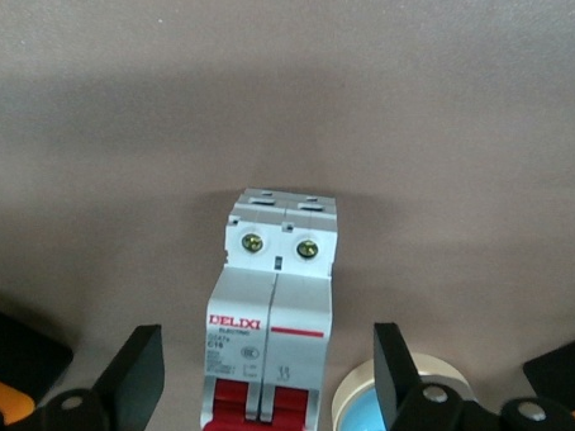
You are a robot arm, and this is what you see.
claw tip to the breaker at pixel (x=269, y=313) distance (inches) = 1
